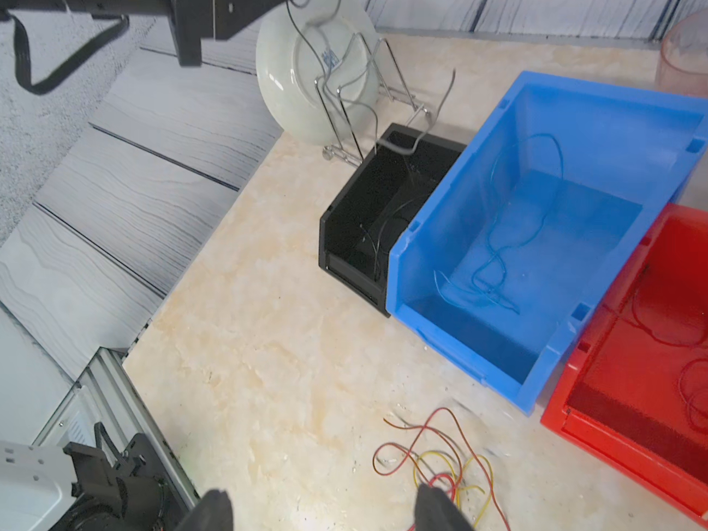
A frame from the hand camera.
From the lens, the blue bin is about 37.1 centimeters away.
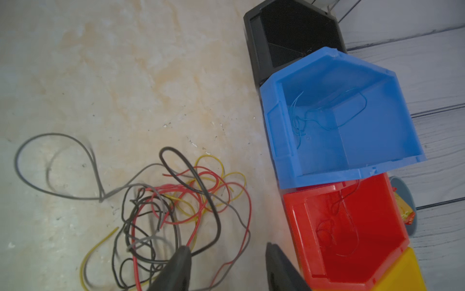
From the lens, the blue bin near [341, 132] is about 35.4 centimeters away.
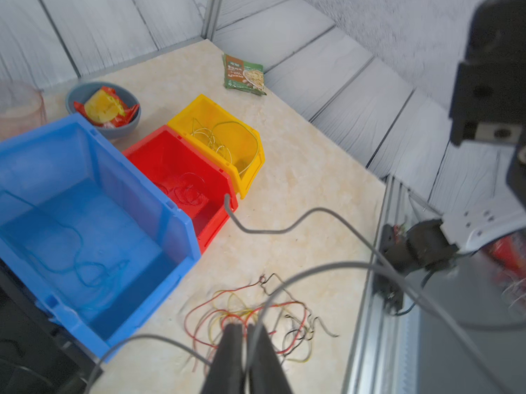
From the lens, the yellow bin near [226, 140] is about 50.3 centimeters away.
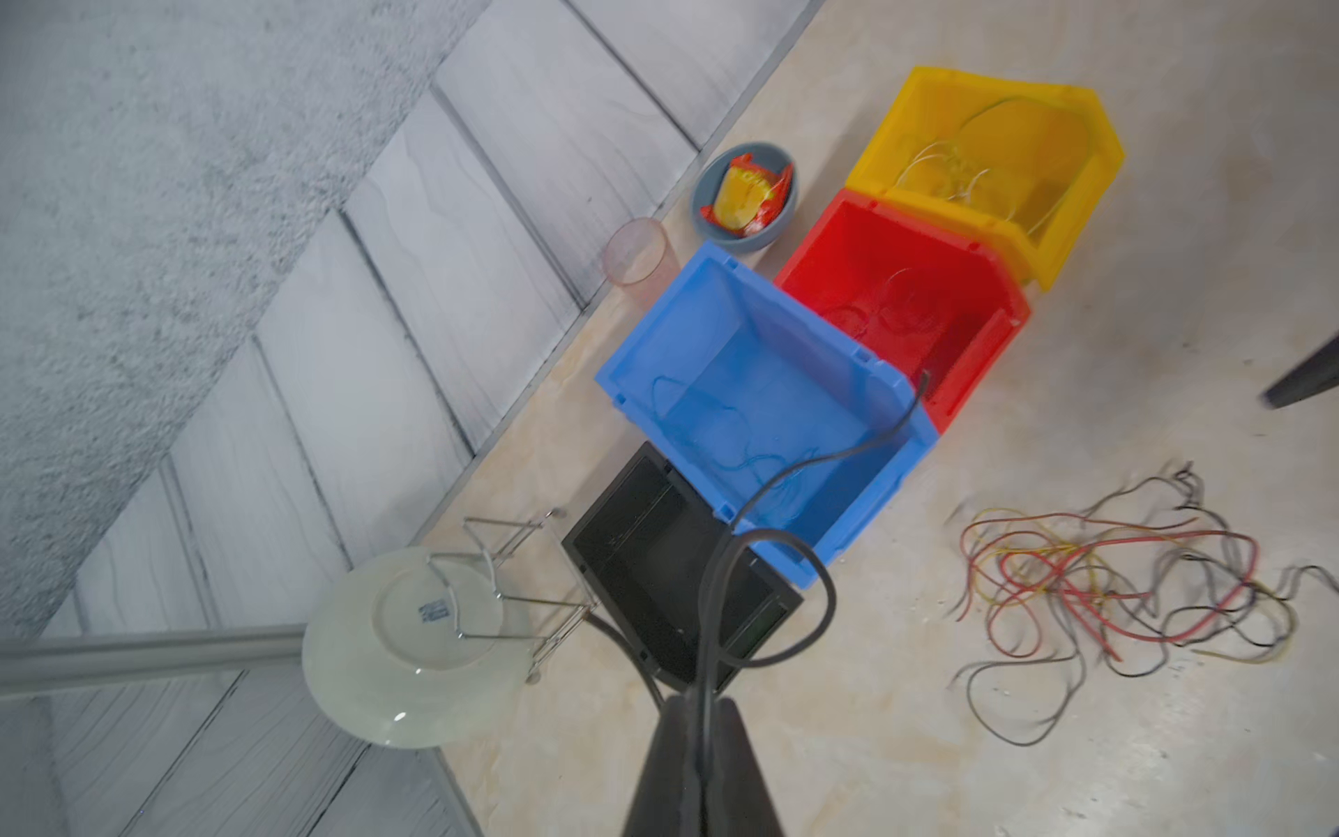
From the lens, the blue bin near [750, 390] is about 46.6 centimeters away.
